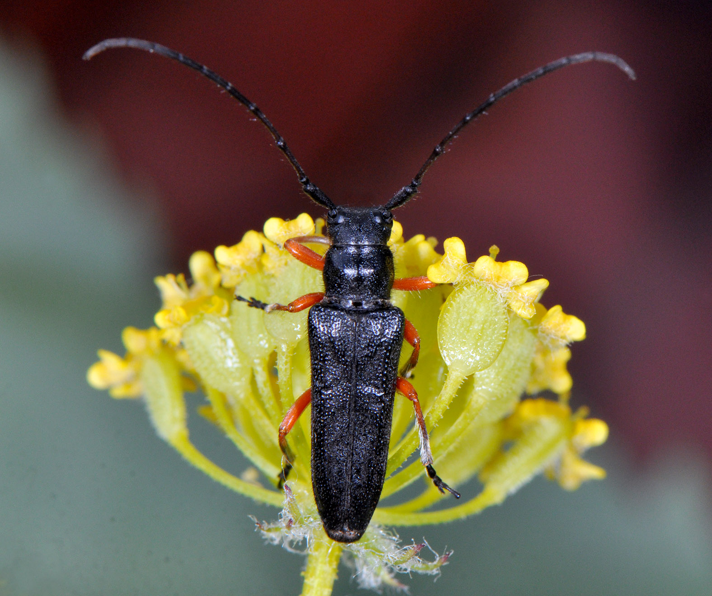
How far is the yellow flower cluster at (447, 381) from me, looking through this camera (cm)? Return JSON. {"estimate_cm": 2.5}
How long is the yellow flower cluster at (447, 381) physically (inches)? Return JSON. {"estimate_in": 0.5}
